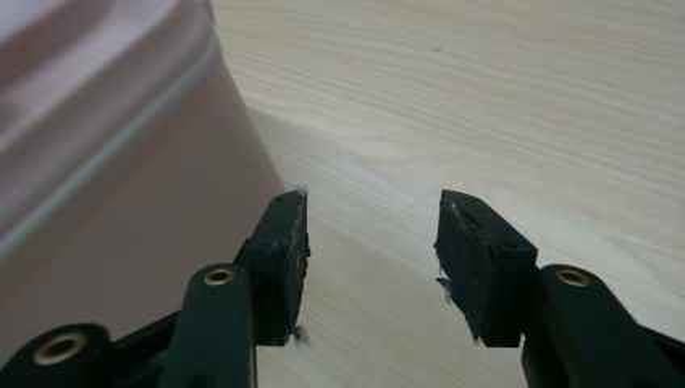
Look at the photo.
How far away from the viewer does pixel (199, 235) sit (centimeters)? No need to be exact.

About 17 centimeters.

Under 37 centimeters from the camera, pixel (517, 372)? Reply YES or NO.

YES.

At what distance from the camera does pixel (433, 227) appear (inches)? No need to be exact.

About 9 inches.

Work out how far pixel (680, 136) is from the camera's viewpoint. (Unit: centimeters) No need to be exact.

About 23 centimeters.

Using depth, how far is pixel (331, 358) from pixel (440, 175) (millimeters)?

About 132 millimeters.

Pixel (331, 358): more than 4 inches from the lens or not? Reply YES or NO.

YES.

